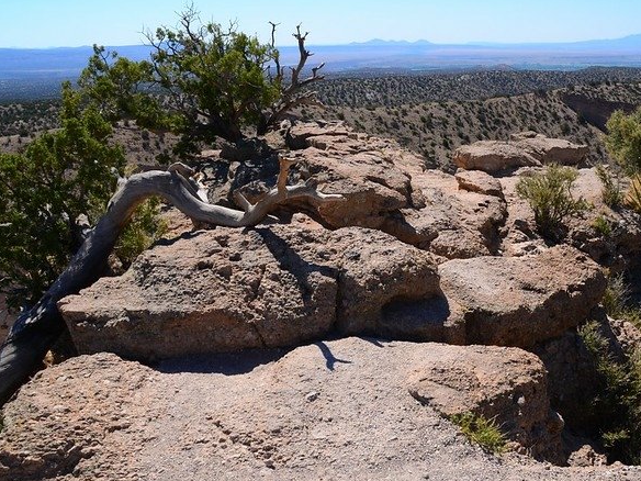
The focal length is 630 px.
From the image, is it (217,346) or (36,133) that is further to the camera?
(36,133)

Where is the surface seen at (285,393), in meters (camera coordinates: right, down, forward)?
(-0.34, 1.51, 6.26)

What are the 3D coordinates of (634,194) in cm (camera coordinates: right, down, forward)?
(649, -94, 1256)

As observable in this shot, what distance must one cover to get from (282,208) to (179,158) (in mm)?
6432

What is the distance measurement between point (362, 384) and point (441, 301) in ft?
6.82

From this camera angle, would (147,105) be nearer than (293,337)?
No

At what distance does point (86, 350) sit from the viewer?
24.4ft

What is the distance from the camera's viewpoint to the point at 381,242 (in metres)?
8.14

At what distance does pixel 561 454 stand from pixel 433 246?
433cm

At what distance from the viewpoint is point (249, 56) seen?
51.7 feet

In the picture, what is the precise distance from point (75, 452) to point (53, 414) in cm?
54

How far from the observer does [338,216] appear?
402 inches

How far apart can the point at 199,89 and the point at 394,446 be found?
38.7ft

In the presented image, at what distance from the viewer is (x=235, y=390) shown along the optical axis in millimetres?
6555

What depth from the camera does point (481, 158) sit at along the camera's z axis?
54.4 ft

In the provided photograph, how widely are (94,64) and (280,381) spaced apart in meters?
12.0

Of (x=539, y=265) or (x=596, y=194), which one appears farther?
(x=596, y=194)

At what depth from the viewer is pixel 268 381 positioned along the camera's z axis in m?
6.58

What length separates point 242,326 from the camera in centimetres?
734

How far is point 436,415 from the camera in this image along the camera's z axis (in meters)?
5.82

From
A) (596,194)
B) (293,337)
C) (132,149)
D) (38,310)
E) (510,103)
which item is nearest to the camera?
(293,337)

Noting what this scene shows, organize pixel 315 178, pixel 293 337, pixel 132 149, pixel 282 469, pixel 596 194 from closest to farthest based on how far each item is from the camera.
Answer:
1. pixel 282 469
2. pixel 293 337
3. pixel 315 178
4. pixel 596 194
5. pixel 132 149

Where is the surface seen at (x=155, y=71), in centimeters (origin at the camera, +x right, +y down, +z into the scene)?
(-416, -426, 1622)
